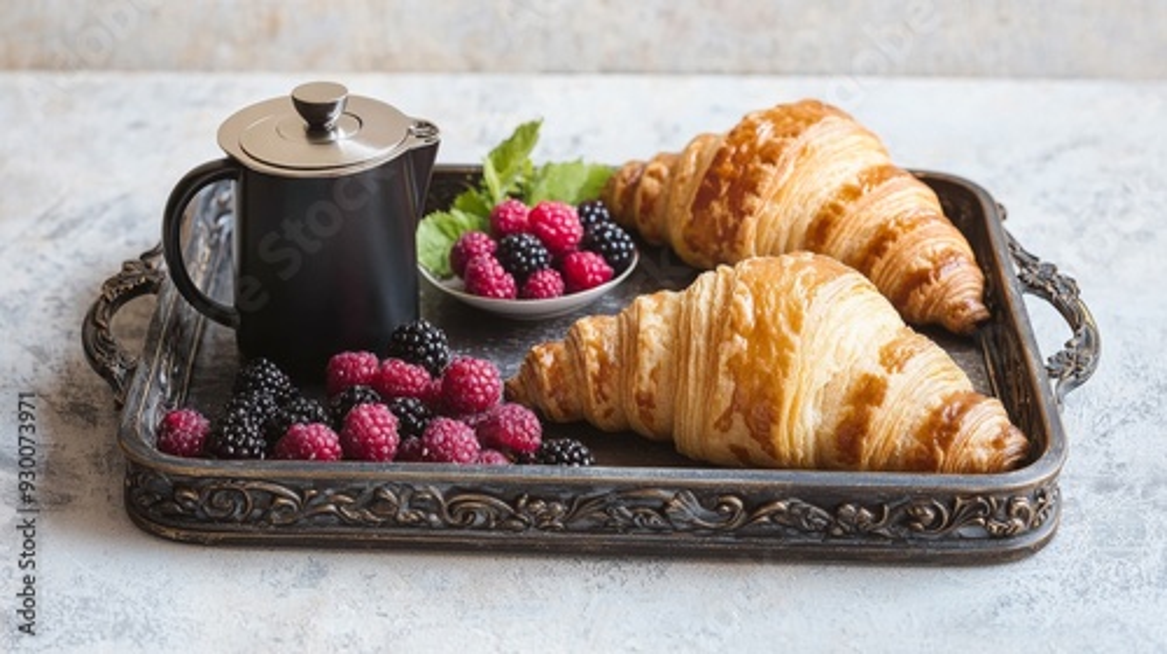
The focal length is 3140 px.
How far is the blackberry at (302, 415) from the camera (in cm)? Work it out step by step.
Endpoints: (266, 432), (328, 412)
Physical span ≈ 2.0 cm
Span in the image = sqrt((328 - 266)^2 + (432 - 412)^2) = 65 px
Depth = focal length * physical span / span in the image = 3140 * 2.0 / 65 = 96.6 cm
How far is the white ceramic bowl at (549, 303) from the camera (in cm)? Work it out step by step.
Endpoints: (421, 276), (637, 265)
Physical span ≈ 7.1 cm
Span in the image = sqrt((637 - 421)^2 + (276 - 265)^2) = 216 px
Depth = focal length * physical span / span in the image = 3140 * 7.1 / 216 = 103.2 cm
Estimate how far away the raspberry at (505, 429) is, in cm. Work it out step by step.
Endpoints: (475, 428), (542, 428)
Physical span ≈ 2.0 cm
Span in the image = 542 - 475 = 67 px
Depth = focal length * physical span / span in the image = 3140 * 2.0 / 67 = 93.7 cm
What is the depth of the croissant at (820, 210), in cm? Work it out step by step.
Endpoints: (608, 180), (984, 278)
Physical span ≈ 12.9 cm
Span in the image = sqrt((984 - 608)^2 + (278 - 180)^2) = 389 px
Depth = focal length * physical span / span in the image = 3140 * 12.9 / 389 = 104.1 cm
